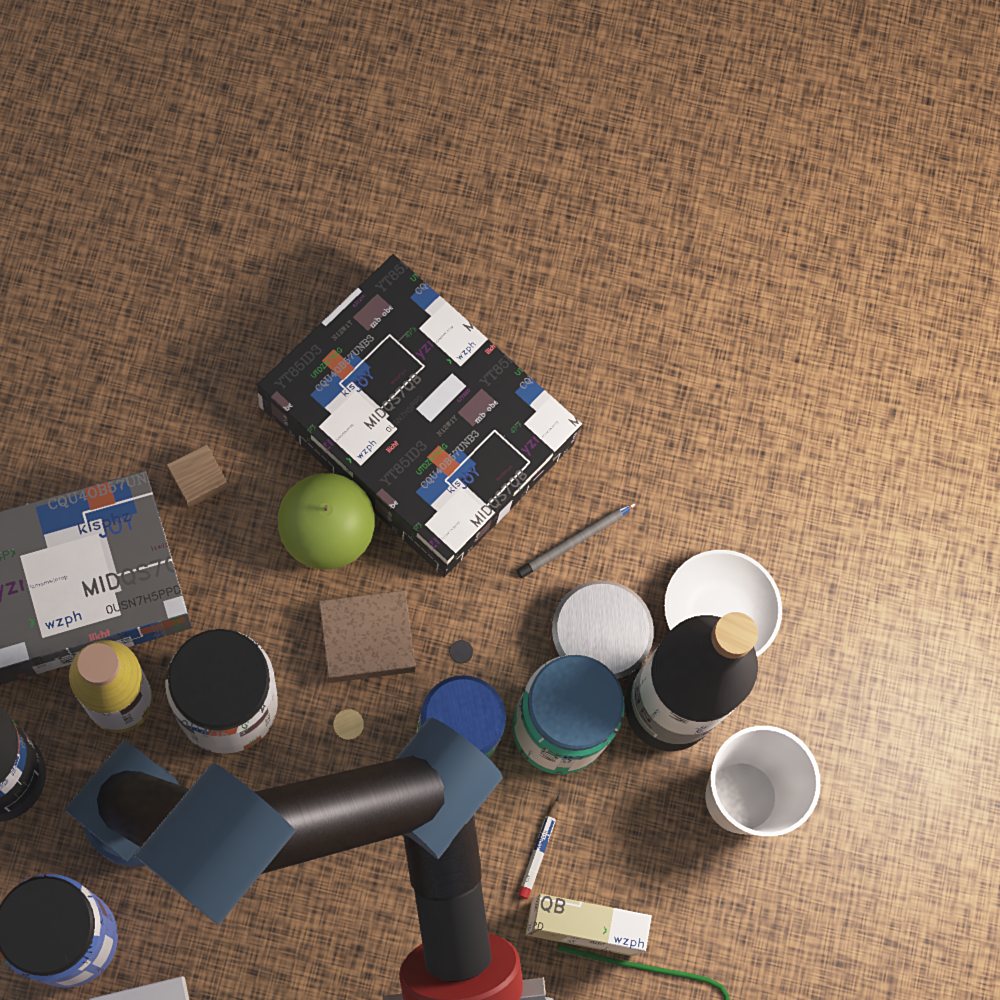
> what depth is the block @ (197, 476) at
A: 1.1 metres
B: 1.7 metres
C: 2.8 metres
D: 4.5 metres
B
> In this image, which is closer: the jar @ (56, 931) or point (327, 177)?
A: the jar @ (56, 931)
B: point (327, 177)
A
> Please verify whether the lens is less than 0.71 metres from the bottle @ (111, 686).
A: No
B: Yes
A
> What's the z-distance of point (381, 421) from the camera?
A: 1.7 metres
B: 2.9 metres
A
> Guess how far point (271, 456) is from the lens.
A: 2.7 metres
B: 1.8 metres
B
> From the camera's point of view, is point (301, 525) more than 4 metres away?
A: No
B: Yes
A
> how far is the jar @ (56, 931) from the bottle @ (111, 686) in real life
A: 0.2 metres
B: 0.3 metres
A
